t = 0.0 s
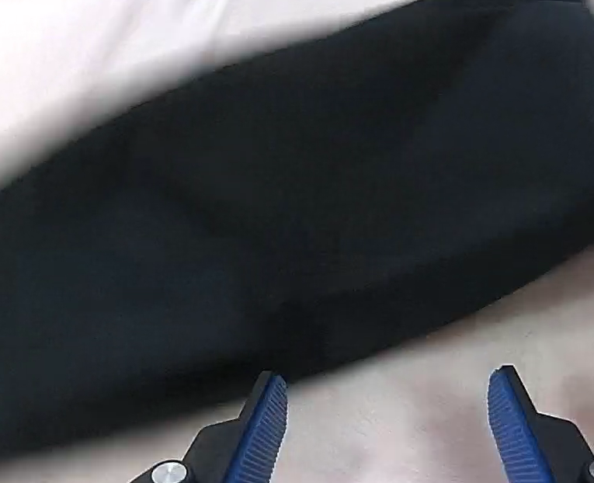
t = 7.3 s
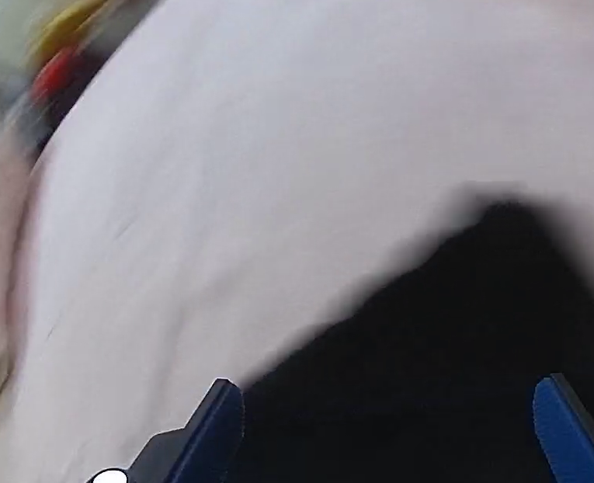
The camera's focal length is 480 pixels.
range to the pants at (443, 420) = 0.186 m.
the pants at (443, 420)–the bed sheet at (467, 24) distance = 0.244 m.
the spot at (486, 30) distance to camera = 0.263 m.
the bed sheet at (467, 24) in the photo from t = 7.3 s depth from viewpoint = 0.278 m.
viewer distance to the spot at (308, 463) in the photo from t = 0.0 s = 0.183 m.
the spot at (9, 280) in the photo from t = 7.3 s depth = 0.847 m.
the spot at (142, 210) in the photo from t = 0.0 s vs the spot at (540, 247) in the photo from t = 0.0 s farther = The spot at (142, 210) in the photo from t = 0.0 s.
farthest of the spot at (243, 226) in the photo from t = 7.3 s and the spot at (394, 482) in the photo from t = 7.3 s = The spot at (243, 226) in the photo from t = 7.3 s.
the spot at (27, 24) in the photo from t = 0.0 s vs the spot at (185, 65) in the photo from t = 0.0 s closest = The spot at (185, 65) in the photo from t = 0.0 s.
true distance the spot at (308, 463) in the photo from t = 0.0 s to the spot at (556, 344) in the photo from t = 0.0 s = 0.111 m.
